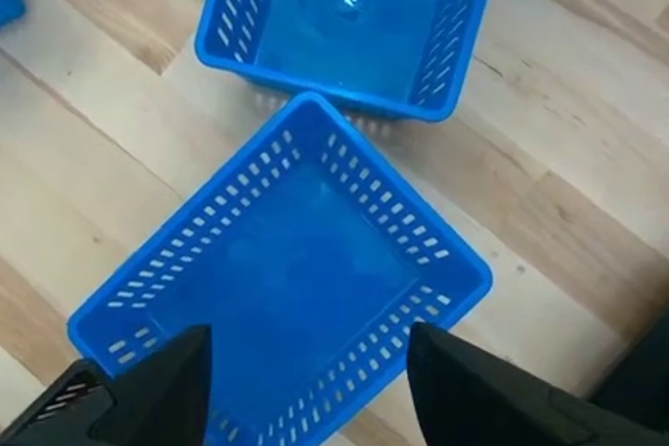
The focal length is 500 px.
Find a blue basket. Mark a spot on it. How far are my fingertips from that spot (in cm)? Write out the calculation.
Where the fingertips would meet: at (313, 343), depth: about 10.9 cm
Blue basket: at (283, 281), depth: about 26.9 cm
Ahead = object depth - fingertip depth = 26.9 - 10.9 = 16.0 cm
Right of the fingertips: about -0.1 cm
Down from the fingertips: about -0.6 cm
Total distance = sqrt(ahead^2 + right^2 + down^2) = sqrt(16.0^2 + (-0.1)^2 + (-0.6)^2) = 16.0 cm
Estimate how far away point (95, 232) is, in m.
0.281
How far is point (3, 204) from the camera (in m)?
0.286
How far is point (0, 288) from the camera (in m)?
0.287
